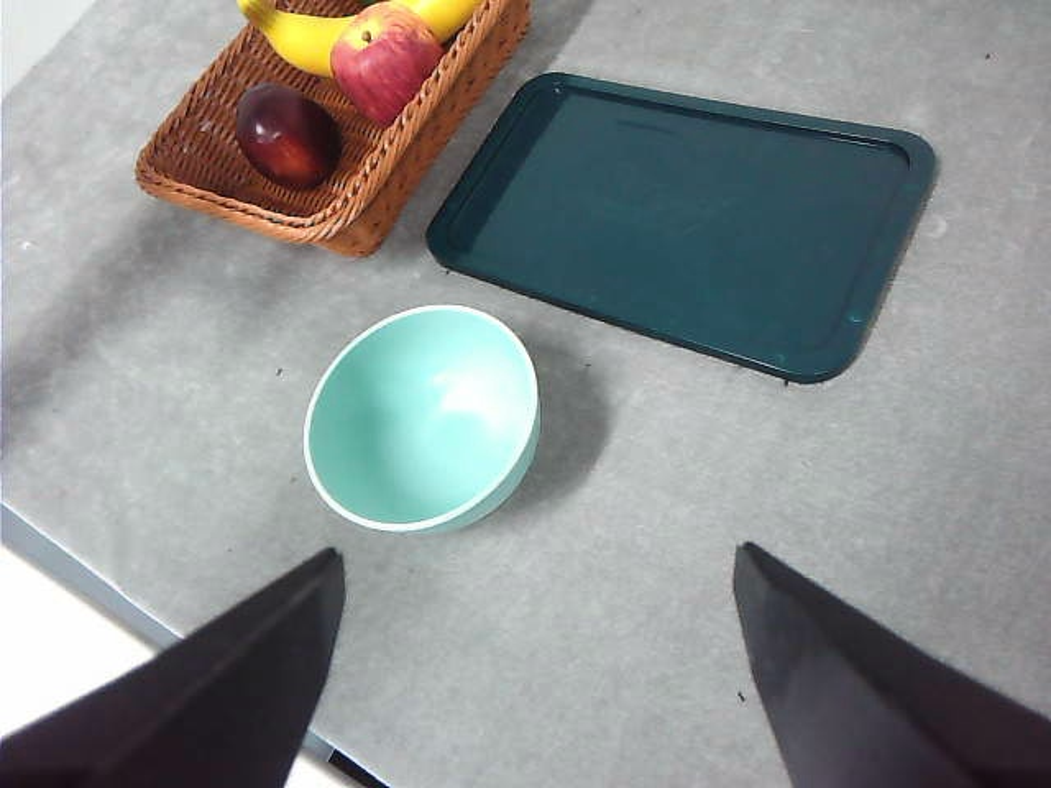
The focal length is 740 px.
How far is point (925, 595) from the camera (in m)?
0.31
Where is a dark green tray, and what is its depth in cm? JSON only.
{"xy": [682, 215], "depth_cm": 43.3}
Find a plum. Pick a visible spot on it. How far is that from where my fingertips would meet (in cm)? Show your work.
Where the fingertips would meet: at (544, 569), depth ≈ 12.3 cm
Plum: at (288, 135), depth ≈ 48.4 cm
Forward = object depth - fingertip depth = 48.4 - 12.3 = 36.1 cm
Right of the fingertips ≈ -16.4 cm
Down from the fingertips ≈ -19.7 cm
Total distance = √(forward² + right² + down²) = √(36.1² + (-16.4)² + (-19.7)²) = 44.3 cm
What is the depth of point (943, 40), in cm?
44.3
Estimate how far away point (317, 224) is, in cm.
42.9
